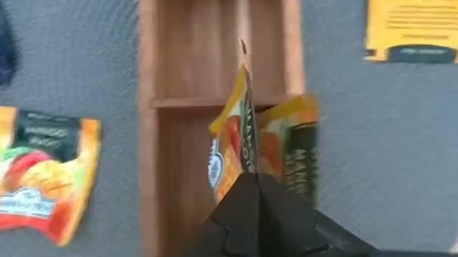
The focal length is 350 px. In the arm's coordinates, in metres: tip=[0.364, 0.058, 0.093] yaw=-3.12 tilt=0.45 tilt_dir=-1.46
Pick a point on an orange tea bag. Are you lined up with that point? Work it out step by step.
Orange tea bag: at (43, 152)
Going straight down, the gripper lands at: (247, 174)
Error right in the image ≈ -0.124 m
Error up in the image ≈ 0.014 m
Image right, in the arm's axes = (cos(yaw), sin(yaw)) = (cos(-3.12), sin(-3.12)) = (-1.000, -0.022)
Image up, in the arm's axes = (-sin(yaw), cos(yaw)) = (0.022, -1.000)
Move = error right × image right + error up × image up = -0.124 × (-1.000, -0.022) + 0.014 × (0.022, -1.000) = (0.124, -0.011) m
Goal = tip + move = (0.364, 0.058) + (0.124, -0.011) = (0.488, 0.047) m
Distance to move = √(0.124² + (-0.011)²) = 0.124 m
Lined up (within 0.02 m)? 0.124 ≥ 0.02, so no
